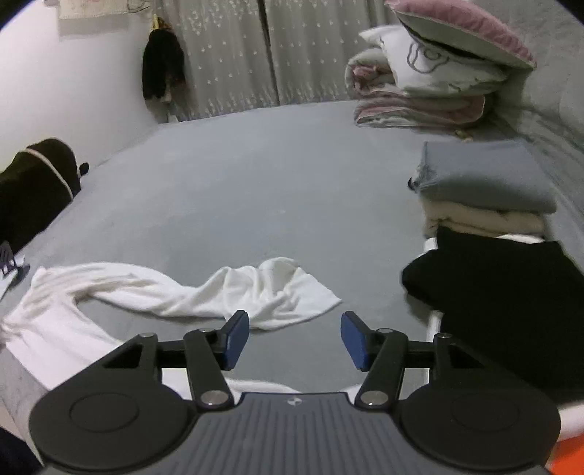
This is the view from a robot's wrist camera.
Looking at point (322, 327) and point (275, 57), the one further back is point (275, 57).
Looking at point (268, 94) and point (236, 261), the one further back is point (268, 94).
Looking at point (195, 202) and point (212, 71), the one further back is point (212, 71).
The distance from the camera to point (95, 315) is 31.1 centimeters.
